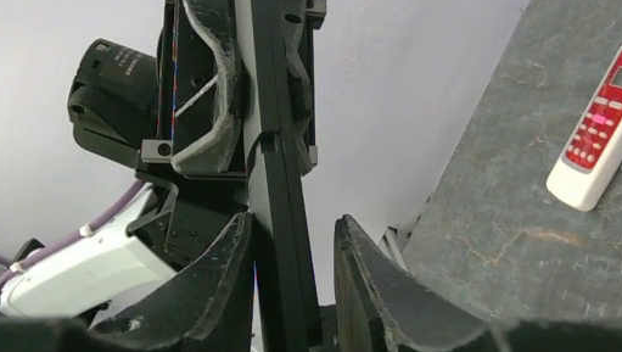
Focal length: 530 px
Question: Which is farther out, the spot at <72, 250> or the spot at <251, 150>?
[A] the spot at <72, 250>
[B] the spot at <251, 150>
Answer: A

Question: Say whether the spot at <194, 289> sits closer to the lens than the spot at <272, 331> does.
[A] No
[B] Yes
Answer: B

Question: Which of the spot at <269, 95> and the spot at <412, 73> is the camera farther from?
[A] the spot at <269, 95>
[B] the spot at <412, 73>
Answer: B

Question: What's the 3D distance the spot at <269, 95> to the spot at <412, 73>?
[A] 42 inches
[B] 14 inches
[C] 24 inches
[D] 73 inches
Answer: C

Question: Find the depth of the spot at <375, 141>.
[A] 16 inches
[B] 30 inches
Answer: B

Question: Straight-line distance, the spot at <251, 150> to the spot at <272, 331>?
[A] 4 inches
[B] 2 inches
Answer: B

